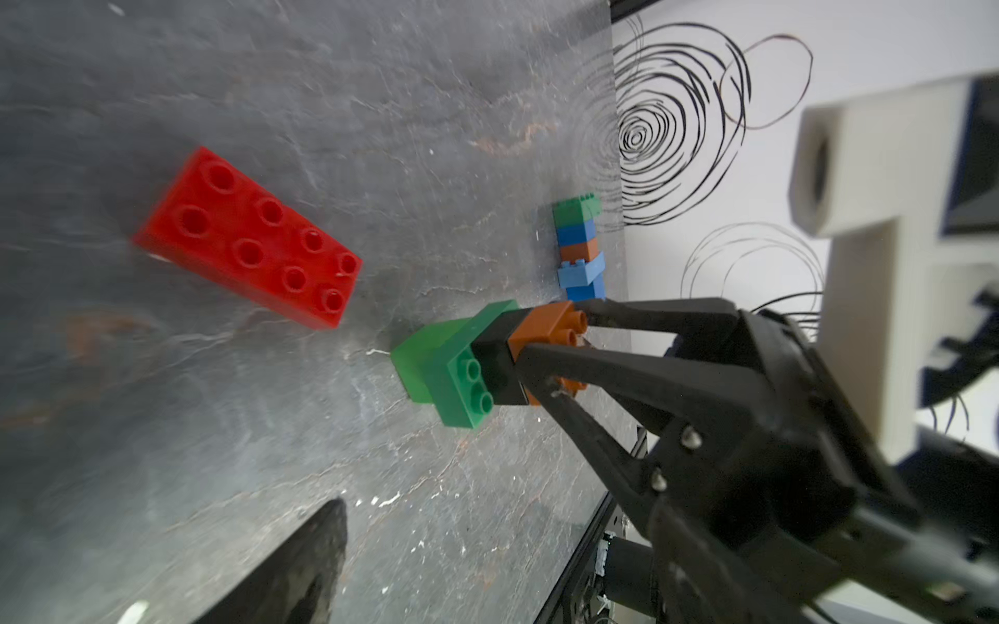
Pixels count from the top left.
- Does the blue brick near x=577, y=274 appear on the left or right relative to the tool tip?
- Right.
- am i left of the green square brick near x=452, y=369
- No.
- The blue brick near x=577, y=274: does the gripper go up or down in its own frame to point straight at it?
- Down.
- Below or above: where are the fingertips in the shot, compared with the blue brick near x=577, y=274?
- Below.
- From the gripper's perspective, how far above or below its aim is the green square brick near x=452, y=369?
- 4mm up.
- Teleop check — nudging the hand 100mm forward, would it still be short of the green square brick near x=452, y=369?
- No.
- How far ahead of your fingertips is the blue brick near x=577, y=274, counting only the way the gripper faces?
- 281mm.
